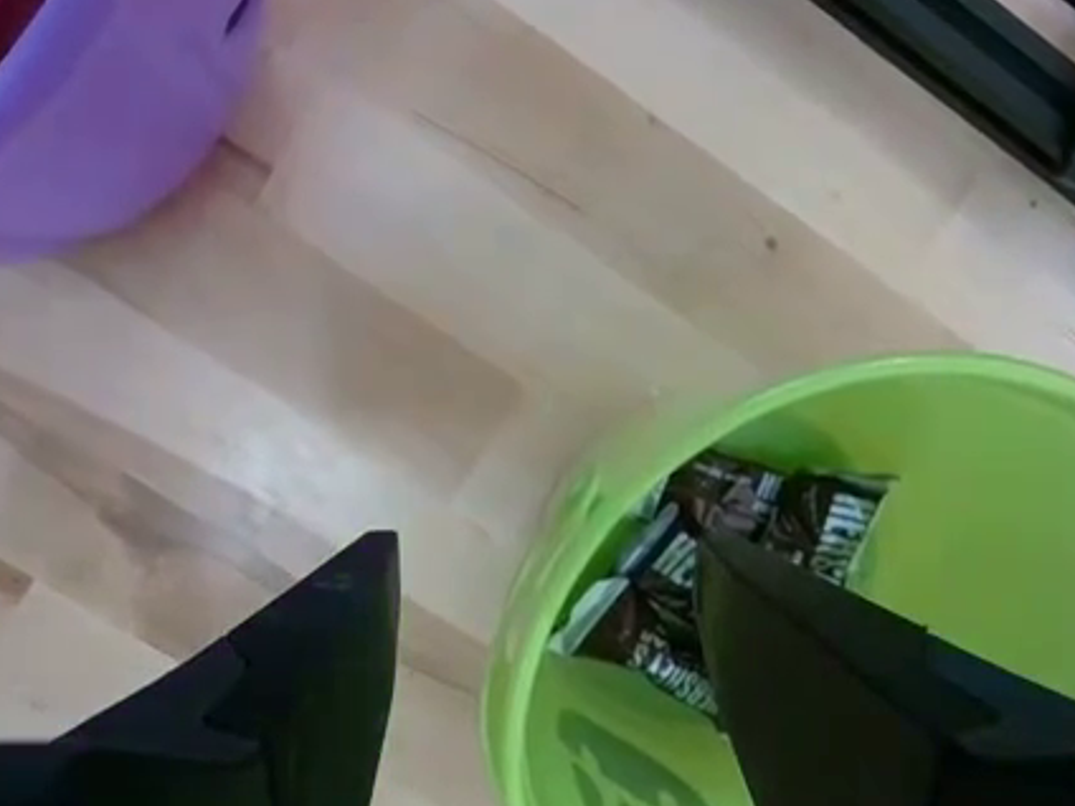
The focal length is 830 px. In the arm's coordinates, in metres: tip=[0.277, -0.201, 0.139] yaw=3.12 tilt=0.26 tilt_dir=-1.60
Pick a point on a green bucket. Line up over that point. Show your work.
Green bucket: pixel (1066, 551)
Spot straight below the gripper: (550, 521)
Gap right in the image: about 0.119 m
Gap up in the image: about -0.014 m
Image right, in the arm's axes = (cos(yaw), sin(yaw)) = (cos(3.12), sin(3.12)) = (-1.000, 0.022)
Image up, in the arm's axes = (-sin(yaw), cos(yaw)) = (-0.022, -1.000)
Move = gap right * image right + gap up * image up = 0.119 * (-1.000, 0.022) + (-0.014) * (-0.022, -1.000) = (-0.119, 0.017) m
Target = tip + move = (0.277, -0.201) + (-0.119, 0.017) = (0.158, -0.184) m
Distance to move = sqrt((-0.119)^2 + 0.017^2) = 0.120 m
Lined up before moving (within 0.02 m)? 0.120 >= 0.02, so no
